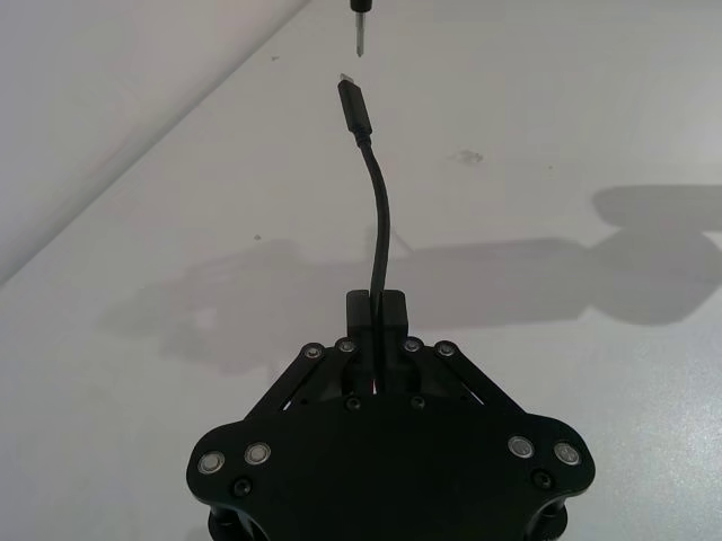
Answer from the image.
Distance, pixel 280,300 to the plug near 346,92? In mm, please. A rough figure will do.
182 mm
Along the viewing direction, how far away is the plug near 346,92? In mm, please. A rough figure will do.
183 mm
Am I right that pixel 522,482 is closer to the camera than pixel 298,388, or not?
yes
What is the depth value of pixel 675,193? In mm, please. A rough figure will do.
315 mm
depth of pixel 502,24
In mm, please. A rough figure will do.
500 mm
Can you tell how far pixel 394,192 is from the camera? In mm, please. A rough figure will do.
373 mm
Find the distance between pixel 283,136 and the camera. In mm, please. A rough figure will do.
456 mm
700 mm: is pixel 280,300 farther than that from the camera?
no
